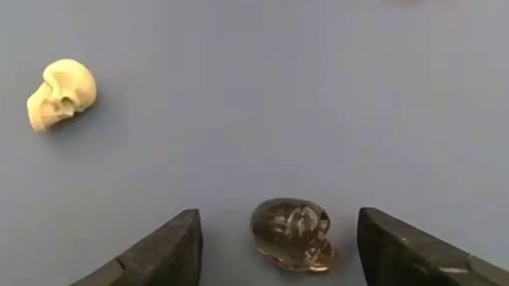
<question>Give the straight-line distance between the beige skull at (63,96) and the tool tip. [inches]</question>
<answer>~3.0 in.</answer>
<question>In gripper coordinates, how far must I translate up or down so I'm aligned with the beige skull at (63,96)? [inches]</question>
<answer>1.4 in up.</answer>
